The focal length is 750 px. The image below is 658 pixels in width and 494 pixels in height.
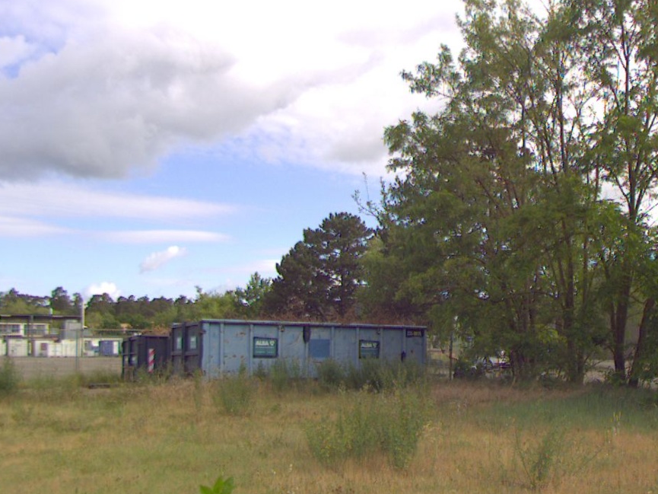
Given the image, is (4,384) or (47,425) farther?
(4,384)

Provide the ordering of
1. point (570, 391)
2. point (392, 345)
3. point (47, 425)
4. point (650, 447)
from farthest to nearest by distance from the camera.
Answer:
point (392, 345) → point (570, 391) → point (47, 425) → point (650, 447)

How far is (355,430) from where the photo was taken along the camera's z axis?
347 inches

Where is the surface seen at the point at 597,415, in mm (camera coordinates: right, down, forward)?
(4374, 2612, 11602)

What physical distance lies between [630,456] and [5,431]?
883cm

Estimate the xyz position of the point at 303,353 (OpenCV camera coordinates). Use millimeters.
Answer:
(-583, 2513, 18394)

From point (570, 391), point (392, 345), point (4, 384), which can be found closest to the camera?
point (570, 391)

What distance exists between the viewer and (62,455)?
9547 millimetres

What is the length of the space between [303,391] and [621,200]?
7906 mm

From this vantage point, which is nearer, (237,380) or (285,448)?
(285,448)

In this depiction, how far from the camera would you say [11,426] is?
1209cm

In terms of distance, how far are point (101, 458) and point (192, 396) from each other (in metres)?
6.03

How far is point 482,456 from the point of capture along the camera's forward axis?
8961 millimetres

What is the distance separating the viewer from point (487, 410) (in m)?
12.6

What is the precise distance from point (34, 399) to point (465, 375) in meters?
9.43

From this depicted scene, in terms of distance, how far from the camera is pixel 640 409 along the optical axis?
12236mm

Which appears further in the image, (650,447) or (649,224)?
(649,224)

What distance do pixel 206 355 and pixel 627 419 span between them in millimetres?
10296

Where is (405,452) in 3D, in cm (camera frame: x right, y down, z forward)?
(90, 232, 861)

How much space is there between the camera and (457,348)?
1814 cm

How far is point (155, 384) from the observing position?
1569 centimetres

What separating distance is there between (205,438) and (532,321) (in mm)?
11430

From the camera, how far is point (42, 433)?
1143cm
